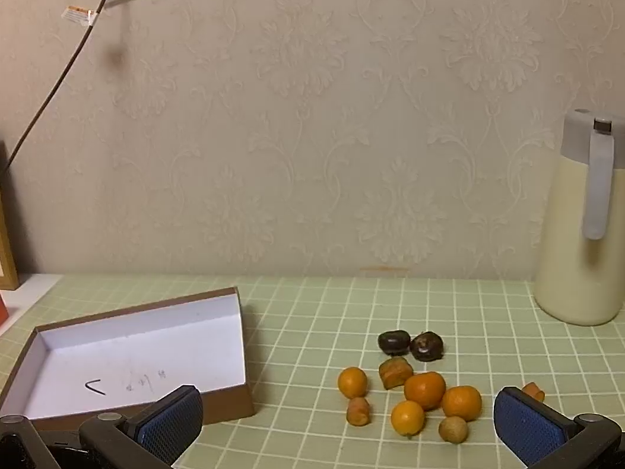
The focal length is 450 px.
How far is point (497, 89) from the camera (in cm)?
54.3
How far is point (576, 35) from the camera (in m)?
0.482
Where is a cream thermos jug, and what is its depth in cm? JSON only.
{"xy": [589, 228], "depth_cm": 43.3}
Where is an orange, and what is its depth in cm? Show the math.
Pixel: (424, 388)
Edge pixels: (408, 377), (442, 398)
Size in pixels = √((442 − 408)² + (398 − 377)²) = 40 px
Physical size ≈ 4.0 cm
Depth = focal length × physical size / size in pixels = 450 × 4.0 / 40 = 45.0 cm
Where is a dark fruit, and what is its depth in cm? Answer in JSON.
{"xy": [395, 343], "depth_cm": 51.3}
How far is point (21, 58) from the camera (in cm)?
59.5
